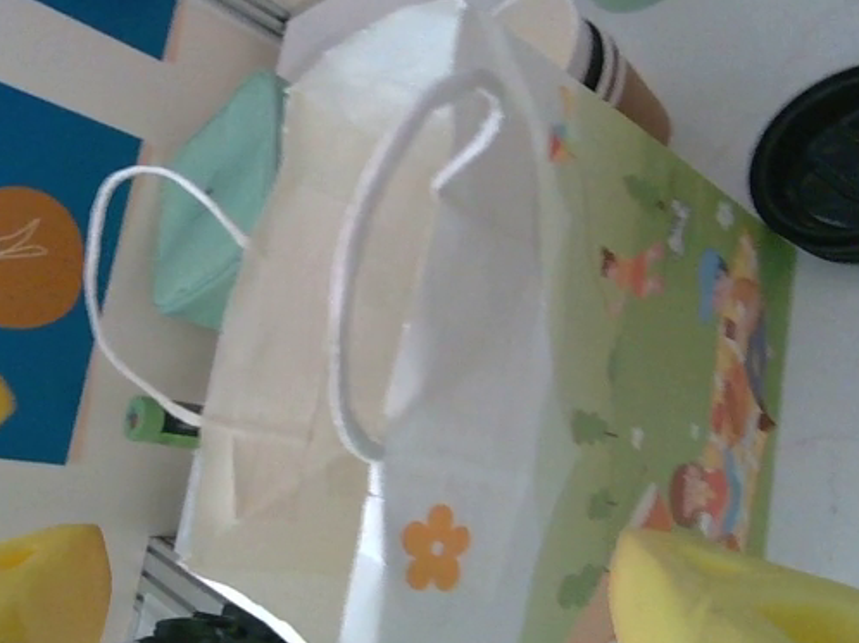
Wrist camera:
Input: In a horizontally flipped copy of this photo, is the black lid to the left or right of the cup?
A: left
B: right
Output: A
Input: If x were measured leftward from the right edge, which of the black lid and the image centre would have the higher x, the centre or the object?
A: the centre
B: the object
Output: A
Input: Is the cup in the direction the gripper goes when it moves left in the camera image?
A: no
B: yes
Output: A
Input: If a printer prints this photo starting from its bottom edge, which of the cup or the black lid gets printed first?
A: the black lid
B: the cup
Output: A
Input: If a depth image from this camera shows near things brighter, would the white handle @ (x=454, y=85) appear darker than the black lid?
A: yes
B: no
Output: B
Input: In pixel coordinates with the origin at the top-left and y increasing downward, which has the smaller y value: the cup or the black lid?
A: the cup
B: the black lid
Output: A
